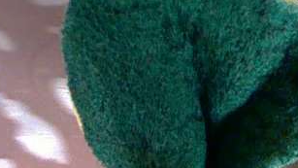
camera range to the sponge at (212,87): 7.9cm
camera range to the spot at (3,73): 19.8cm
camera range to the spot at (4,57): 19.6cm
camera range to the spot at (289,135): 7.1cm
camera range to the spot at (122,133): 8.3cm
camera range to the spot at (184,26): 8.0cm
